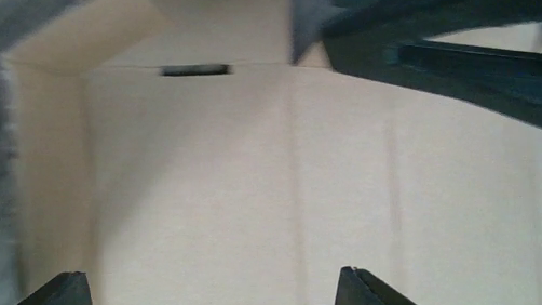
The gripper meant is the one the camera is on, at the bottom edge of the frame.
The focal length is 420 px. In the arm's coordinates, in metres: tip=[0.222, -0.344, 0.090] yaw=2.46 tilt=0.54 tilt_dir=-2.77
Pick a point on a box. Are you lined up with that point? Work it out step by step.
Box: at (213, 190)
Spot straight below the gripper: (157, 231)
Offset right in the image ≈ 0.024 m
Offset up in the image ≈ 0.017 m
Image right, in the arm's axes = (cos(yaw), sin(yaw)) = (cos(2.46), sin(2.46)) = (-0.777, 0.630)
Image up, in the arm's axes = (-sin(yaw), cos(yaw)) = (-0.630, -0.777)
Move = offset right · image right + offset up · image up = 0.024 · (-0.777, 0.630) + 0.017 · (-0.630, -0.777) = (-0.029, 0.002) m
New position = tip + move = (0.222, -0.344) + (-0.029, 0.002) = (0.193, -0.342) m
Length of the move = √((-0.029)² + 0.002²) = 0.029 m
Lined up (within 0.02 m)? 0.029 ≥ 0.02, so no
